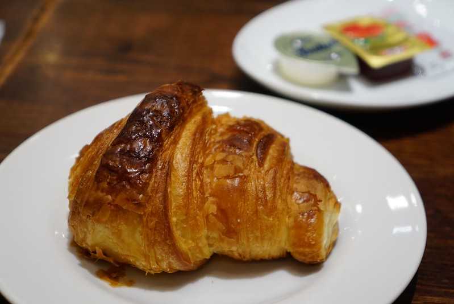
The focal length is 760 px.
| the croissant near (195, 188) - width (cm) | 7 |
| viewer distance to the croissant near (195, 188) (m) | 0.30 |
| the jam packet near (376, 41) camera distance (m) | 0.44 |
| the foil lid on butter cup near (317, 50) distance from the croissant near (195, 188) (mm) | 163 |
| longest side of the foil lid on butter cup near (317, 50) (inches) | 2 |
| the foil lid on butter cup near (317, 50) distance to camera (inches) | 17 |
